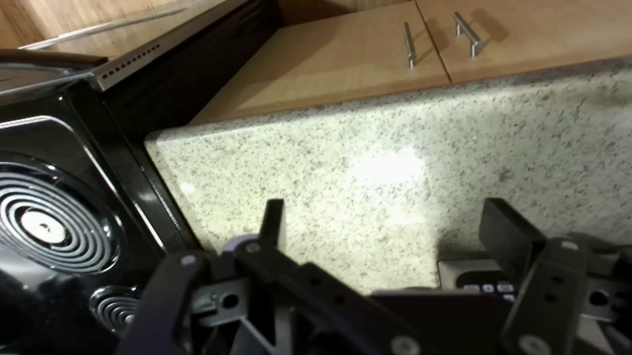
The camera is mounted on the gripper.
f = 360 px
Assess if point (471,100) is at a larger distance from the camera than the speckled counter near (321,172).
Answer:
no
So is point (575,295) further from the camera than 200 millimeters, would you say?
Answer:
no
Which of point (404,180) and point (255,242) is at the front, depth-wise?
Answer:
point (255,242)
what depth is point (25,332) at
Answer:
695 millimeters
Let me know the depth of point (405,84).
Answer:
505 millimeters
